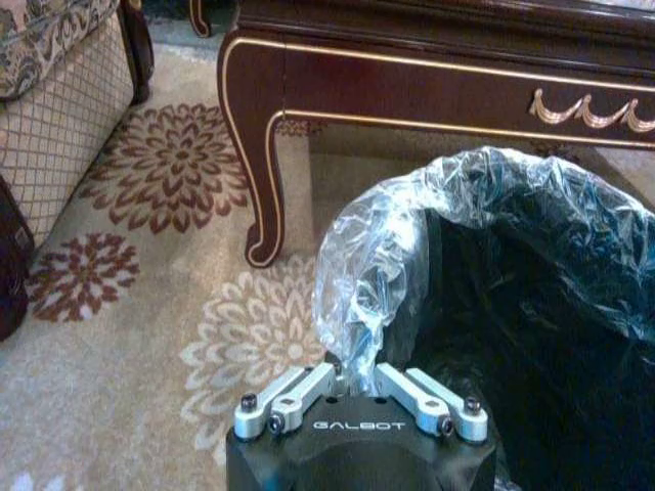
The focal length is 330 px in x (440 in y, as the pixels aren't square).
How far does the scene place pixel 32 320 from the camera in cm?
66.2

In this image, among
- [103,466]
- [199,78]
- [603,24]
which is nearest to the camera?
[103,466]

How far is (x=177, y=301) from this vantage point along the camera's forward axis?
0.732 metres

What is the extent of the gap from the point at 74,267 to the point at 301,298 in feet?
1.703

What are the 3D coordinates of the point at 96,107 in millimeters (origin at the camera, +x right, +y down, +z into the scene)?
(-648, -286, 904)

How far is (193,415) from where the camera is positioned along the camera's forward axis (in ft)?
1.945

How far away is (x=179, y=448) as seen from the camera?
1.833ft

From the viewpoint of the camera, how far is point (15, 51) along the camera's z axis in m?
0.580

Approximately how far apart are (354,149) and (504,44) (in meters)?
0.645

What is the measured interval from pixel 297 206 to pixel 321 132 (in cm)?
36.2

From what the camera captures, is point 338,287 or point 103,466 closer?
point 338,287

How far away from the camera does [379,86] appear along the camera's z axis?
0.623 meters

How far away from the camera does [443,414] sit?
0.119 metres

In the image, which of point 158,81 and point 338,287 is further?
point 158,81

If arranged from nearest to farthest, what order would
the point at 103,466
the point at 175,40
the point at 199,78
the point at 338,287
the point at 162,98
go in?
the point at 338,287 < the point at 103,466 < the point at 162,98 < the point at 199,78 < the point at 175,40

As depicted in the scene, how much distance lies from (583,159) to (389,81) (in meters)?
1.225

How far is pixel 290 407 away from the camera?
0.416 feet

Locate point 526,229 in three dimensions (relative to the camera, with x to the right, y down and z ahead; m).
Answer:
(0.130, -0.009, 0.221)

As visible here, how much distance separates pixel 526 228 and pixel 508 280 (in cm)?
3.4

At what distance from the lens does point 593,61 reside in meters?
0.637

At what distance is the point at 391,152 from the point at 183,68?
937mm

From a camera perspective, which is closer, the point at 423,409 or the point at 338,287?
the point at 423,409

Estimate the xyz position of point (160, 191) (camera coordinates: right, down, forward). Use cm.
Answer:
(-48.9, -11.7, 93.7)
